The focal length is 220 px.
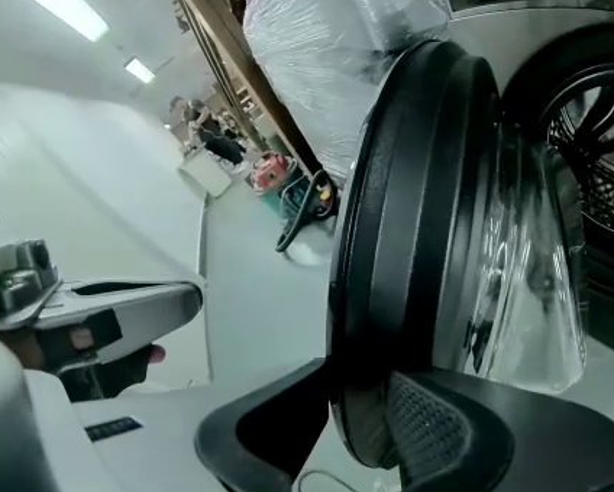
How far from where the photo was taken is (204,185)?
321.1 centimetres

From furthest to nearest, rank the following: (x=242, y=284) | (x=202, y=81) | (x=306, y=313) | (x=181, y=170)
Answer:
(x=202, y=81) > (x=181, y=170) > (x=242, y=284) > (x=306, y=313)

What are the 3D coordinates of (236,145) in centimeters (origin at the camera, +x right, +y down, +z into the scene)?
(-120.8, -164.2, 353.6)

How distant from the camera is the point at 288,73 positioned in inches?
27.40

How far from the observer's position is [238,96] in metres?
2.251

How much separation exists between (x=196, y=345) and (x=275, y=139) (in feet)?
4.973

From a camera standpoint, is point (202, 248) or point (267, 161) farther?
point (202, 248)

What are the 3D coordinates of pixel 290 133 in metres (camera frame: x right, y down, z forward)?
(-0.129, -0.718, 1.358)

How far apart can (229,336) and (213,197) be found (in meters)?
2.631

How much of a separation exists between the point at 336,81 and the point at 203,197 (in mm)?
3136

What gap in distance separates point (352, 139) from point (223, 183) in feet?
9.821

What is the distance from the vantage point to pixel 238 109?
2.513 m

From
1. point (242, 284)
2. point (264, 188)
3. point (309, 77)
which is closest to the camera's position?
point (309, 77)

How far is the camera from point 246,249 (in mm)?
1739

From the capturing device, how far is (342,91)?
23.09 inches

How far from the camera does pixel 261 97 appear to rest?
1.202 meters

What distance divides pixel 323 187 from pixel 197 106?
2.956 metres

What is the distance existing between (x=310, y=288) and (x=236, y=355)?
0.554 metres

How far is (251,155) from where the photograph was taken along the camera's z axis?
3615 millimetres

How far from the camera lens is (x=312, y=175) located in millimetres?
1521

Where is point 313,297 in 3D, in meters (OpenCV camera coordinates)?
(0.026, 0.245, 1.037)

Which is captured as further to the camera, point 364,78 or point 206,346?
point 206,346

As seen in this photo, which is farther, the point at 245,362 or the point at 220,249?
the point at 220,249
